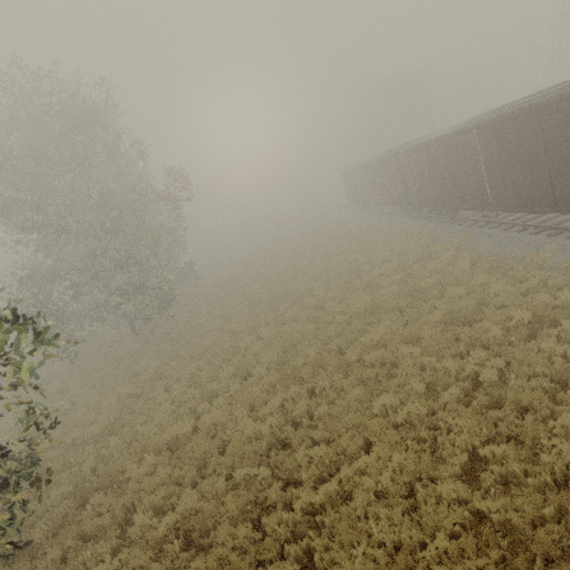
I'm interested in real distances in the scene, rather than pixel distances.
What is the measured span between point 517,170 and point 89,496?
56.2 ft

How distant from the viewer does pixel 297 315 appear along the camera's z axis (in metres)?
18.3

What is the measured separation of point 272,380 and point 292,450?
3.95m

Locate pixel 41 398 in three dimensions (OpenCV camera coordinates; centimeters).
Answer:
(-1315, 622, 2279)

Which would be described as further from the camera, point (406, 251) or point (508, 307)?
point (406, 251)

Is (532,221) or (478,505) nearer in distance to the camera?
(478,505)

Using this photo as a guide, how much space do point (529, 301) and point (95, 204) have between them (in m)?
23.1

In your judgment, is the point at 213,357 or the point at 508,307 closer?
the point at 508,307

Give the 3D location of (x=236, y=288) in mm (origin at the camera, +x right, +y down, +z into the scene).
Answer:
(-3546, 358, 30864)

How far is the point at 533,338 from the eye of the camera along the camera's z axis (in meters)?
10.0

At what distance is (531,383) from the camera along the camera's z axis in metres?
8.21

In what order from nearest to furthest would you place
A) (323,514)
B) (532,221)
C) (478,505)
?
(478,505)
(323,514)
(532,221)

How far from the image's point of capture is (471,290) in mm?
13669

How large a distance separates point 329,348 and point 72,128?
716 inches

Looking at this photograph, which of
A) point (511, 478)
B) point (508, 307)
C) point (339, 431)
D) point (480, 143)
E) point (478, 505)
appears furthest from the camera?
point (480, 143)

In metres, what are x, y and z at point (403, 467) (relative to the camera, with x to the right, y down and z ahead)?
(2.22, 3.42, 7.32)

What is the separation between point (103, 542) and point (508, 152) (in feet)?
56.1

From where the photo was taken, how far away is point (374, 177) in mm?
32644

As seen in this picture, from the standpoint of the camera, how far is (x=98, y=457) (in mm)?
12295

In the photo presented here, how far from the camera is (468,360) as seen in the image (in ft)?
32.2

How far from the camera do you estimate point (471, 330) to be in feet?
35.3
